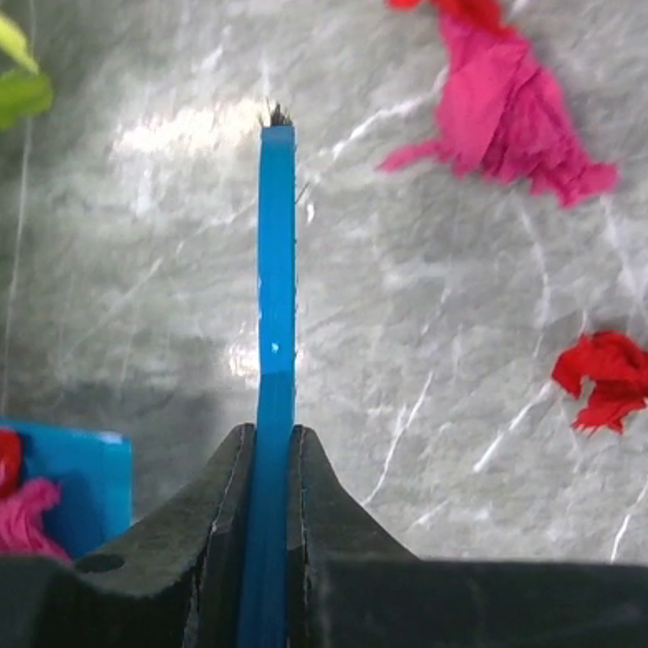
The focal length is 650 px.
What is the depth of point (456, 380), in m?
0.326
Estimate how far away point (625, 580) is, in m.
0.033
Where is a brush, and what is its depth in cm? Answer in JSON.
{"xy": [275, 297], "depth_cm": 14.4}
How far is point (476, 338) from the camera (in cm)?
31.7
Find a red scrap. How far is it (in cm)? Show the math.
Position in the image: (612, 377)
Edge pixels: (597, 429), (622, 333)
Apparent size = √((622 - 597)² + (429 - 333)²) = 99 px
Physical size ≈ 4.4 cm
Distance from the camera = focal length × physical size / apparent size = 650 × 4.4 / 99 = 28.9 cm
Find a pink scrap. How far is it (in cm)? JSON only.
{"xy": [504, 115], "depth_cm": 27.3}
